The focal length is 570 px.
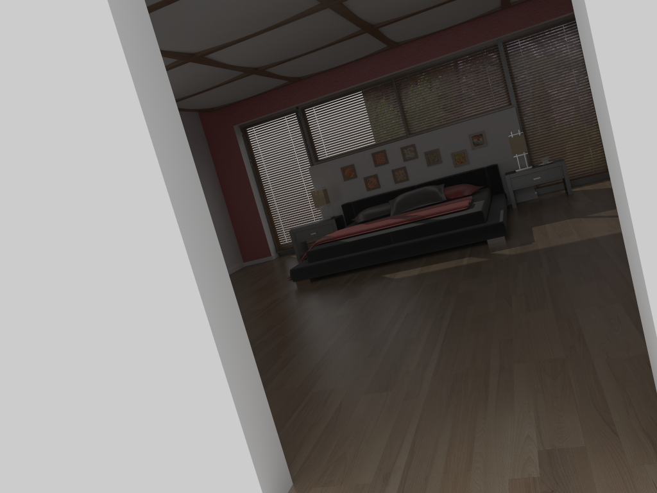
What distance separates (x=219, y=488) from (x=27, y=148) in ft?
4.17

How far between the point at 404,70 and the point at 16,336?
6.72 metres

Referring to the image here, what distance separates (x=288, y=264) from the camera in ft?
25.3

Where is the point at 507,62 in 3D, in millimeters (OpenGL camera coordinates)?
(2318, 2384, -7380)

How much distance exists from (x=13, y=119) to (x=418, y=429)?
178 cm

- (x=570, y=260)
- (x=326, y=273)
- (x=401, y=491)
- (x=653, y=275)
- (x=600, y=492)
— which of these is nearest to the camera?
(x=653, y=275)

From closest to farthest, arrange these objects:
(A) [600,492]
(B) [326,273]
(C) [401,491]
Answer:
(A) [600,492]
(C) [401,491]
(B) [326,273]

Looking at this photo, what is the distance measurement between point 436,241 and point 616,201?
12.7 ft

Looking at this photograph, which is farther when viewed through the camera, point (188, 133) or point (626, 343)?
point (188, 133)

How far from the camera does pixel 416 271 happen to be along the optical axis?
4.98 meters

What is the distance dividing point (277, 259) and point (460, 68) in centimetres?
376

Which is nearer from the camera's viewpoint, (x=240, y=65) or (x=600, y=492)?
(x=600, y=492)

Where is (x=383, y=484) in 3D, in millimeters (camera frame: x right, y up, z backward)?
(180, -780, -1862)

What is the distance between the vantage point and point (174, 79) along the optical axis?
567 cm

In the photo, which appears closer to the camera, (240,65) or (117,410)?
(117,410)

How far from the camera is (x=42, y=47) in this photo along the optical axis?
174 cm

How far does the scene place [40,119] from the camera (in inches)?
70.5

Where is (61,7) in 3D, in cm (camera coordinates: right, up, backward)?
(-79, 71, -169)

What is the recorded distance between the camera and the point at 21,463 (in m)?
2.13

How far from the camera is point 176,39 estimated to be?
4.41m

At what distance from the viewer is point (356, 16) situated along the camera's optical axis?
5.31 m

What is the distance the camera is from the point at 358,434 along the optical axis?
7.43ft

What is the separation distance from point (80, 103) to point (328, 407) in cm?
164
